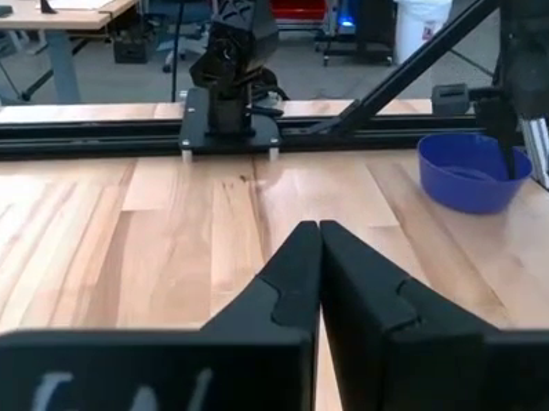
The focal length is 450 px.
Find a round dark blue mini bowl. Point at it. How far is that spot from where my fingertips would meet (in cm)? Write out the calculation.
Where the fingertips would meet: pixel (322, 245), depth ≈ 11.0 cm
Round dark blue mini bowl: pixel (465, 163), depth ≈ 53.3 cm
Forward = object depth − fingertip depth = 53.3 − 11.0 = 42.3 cm
Right of the fingertips ≈ 21.1 cm
Down from the fingertips ≈ -2.3 cm
Total distance = √(forward² + right² + down²) = √(42.3² + 21.1² + (-2.3)²) = 47.3 cm
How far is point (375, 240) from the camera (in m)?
0.418
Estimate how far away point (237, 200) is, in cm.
46.9
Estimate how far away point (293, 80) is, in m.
3.297
